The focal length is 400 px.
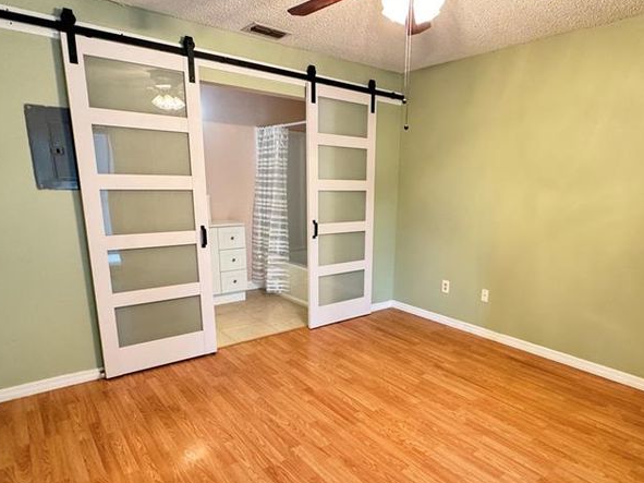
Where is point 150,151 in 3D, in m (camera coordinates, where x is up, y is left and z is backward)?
(0.59, 1.13, -2.98)

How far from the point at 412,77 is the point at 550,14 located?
1598 mm

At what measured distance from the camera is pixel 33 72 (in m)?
2.65

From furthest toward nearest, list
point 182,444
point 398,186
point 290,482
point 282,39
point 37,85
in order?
point 398,186 > point 282,39 > point 37,85 > point 182,444 > point 290,482

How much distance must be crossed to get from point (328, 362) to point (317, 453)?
3.57 feet

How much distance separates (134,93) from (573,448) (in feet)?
11.3

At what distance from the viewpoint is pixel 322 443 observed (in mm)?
2088

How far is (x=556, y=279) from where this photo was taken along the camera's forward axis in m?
2.94

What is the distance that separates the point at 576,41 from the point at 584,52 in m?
0.10

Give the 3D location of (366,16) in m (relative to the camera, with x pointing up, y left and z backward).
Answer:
(1.47, -0.33, -2.82)

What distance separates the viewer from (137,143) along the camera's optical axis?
293 cm

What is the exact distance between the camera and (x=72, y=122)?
8.85 ft

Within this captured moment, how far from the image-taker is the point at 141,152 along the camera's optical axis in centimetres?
295

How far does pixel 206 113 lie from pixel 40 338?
306 centimetres

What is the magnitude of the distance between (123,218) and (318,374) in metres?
1.71

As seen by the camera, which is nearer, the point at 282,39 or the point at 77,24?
the point at 77,24

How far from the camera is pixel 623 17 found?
8.35ft

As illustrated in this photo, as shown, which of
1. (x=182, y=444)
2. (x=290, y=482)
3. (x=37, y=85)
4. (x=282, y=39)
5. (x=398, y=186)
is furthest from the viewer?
(x=398, y=186)

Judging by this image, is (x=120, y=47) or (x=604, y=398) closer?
(x=604, y=398)

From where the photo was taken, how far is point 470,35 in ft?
9.89

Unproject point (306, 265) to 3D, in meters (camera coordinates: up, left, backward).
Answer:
(-0.28, 0.12, -4.28)

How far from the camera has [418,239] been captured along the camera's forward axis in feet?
13.5

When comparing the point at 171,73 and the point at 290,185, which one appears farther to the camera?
the point at 290,185
